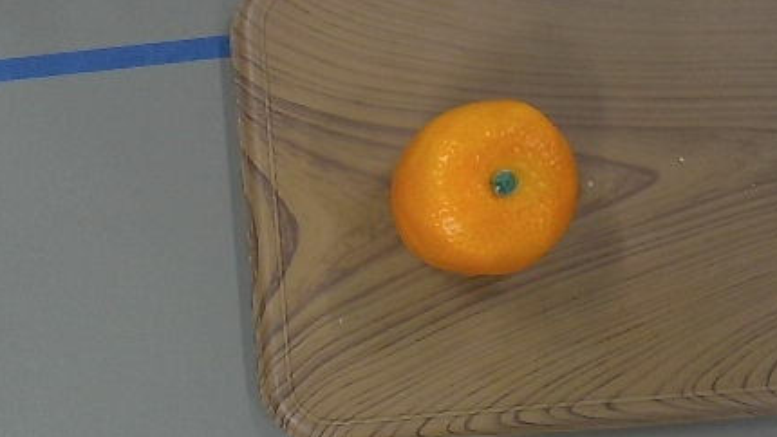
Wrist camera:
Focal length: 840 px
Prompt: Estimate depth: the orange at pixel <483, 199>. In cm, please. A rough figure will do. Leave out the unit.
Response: 32

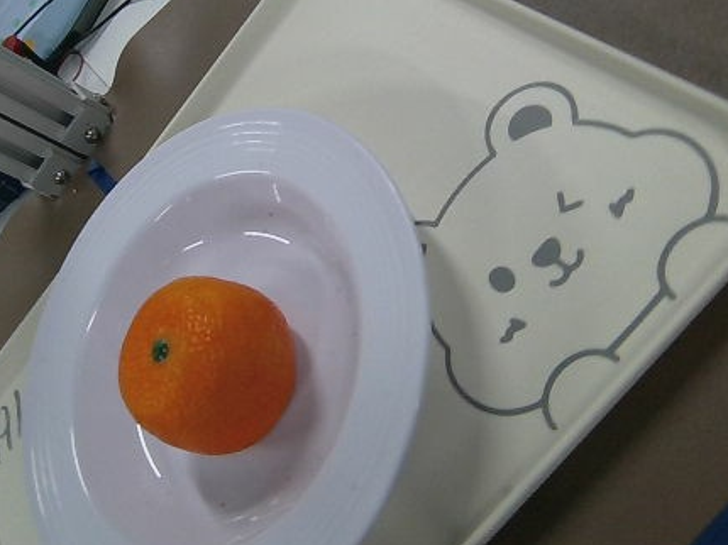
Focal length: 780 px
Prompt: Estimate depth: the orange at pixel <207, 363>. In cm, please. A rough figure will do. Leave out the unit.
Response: 27

